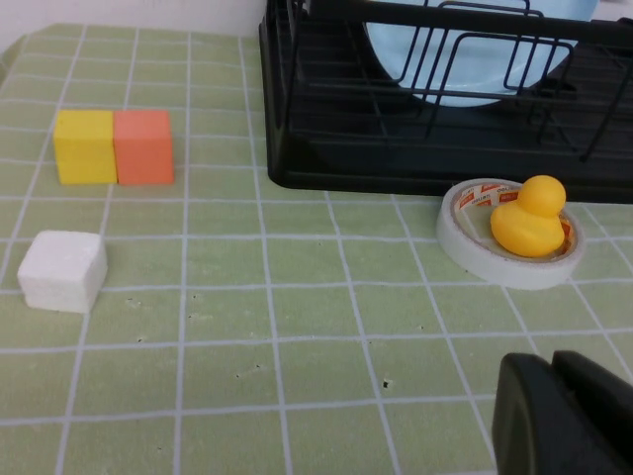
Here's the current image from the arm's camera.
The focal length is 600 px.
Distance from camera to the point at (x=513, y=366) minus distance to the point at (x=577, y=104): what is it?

Roughly -43.6 centimeters

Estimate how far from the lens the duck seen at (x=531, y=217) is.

Roughly 41.2 centimeters

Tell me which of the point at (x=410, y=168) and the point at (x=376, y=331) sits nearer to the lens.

The point at (x=376, y=331)

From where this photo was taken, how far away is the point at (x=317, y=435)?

Roughly 29.5 centimeters

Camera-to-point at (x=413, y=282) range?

Roughly 38.9 centimeters

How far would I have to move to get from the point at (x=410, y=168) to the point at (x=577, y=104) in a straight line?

Roughly 19.8 centimeters

